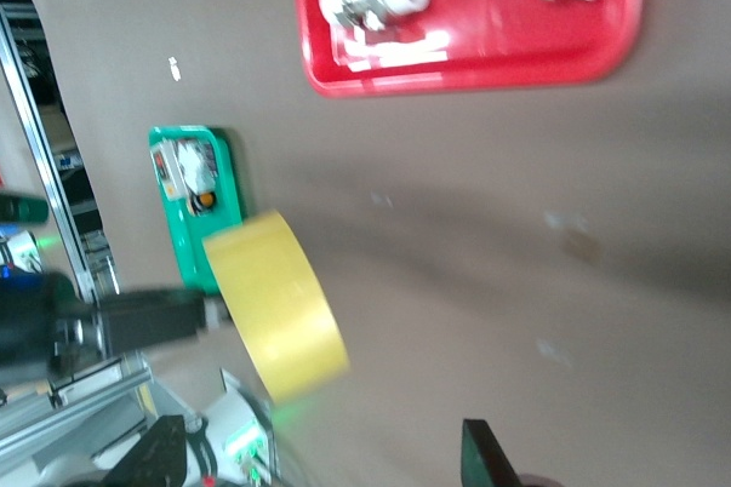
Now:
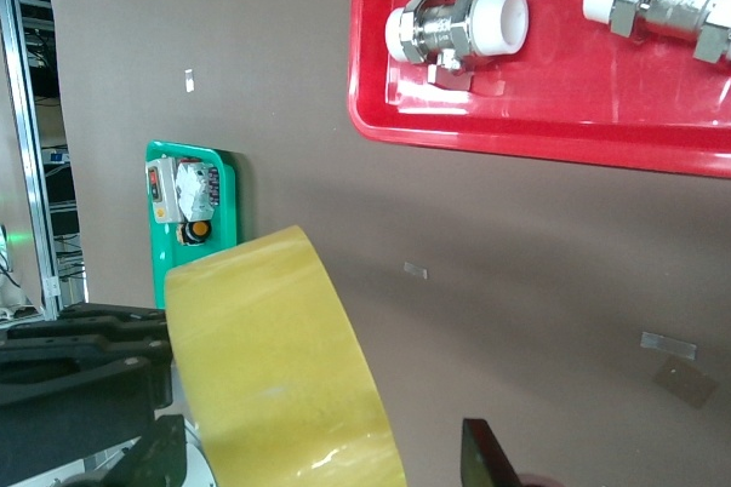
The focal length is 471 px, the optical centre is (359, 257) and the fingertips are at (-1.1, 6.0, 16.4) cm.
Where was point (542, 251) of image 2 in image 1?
[470, 166]
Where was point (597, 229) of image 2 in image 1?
[506, 141]
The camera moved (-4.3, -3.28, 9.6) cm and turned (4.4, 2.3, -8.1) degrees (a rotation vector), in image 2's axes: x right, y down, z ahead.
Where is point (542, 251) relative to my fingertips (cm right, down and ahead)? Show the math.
Same point in image 1: (470, 166)
Lens distortion: small
Corrected for the turn = (470, 166) rotated by (-4.4, -2.3, 8.1) degrees = (458, 218)
Parallax in x = 458 − 542 = -84 px
Pixels from centre = 458 − 359 = 99 px
Depth = (focal length × move right − pixels from centre × move ahead) / parallax = (471 × (-4.3) − 99 × 9.6) / (-84) = (-2025.3 − 950.4) / (-84) = -2975.7 / (-84) = 35.4 cm
Right of the camera = (x − centre x) × depth / focal length = (542 − 359) × 35.4 / 471 = 13.8 cm
Down from the camera = (y − centre y) × depth / focal length = (251 − 257) × 35.4 / 471 = -0.5 cm
Offset = (right, down, depth) − fingertips = (13.8, -0.5, 35.4) − (-1.1, 6.0, 16.4) = (14.9, -6.5, 19.0) cm
Between the fingers? no
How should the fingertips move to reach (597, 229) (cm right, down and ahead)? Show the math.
Same point in image 1: (506, 141)
Lens distortion: small
Corrected for the turn = (506, 141) rotated by (-4.4, -2.3, 8.1) degrees = (496, 200)
Parallax in x = 496 − 597 = -101 px
Pixels from centre = 496 − 359 = 137 px
Depth = (focal length × move right − pixels from centre × move ahead) / parallax = (471 × (-4.3) − 137 × 9.6) / (-101) = (-2025.3 − 1315.2) / (-101) = -3340.5 / (-101) = 33.1 cm
Right of the camera = (x − centre x) × depth / focal length = (597 − 359) × 33.1 / 471 = 16.7 cm
Down from the camera = (y − centre y) × depth / focal length = (229 − 257) × 33.1 / 471 = -2.0 cm
Offset = (right, down, depth) − fingertips = (16.7, -2.0, 33.1) − (-1.1, 6.0, 16.4) = (17.8, -8.0, 16.7) cm
Between the fingers? no
